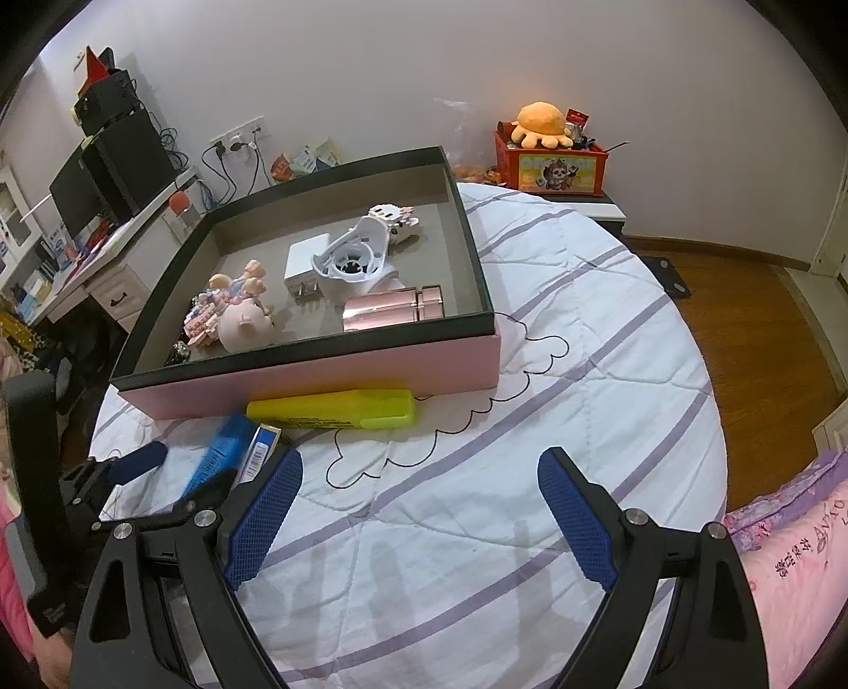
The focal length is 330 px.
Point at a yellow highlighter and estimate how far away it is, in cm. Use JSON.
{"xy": [375, 410], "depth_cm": 16.8}
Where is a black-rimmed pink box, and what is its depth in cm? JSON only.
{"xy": [445, 355], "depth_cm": 15.6}
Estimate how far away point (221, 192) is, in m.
1.013
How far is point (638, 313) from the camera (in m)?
0.188
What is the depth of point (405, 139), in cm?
91.8
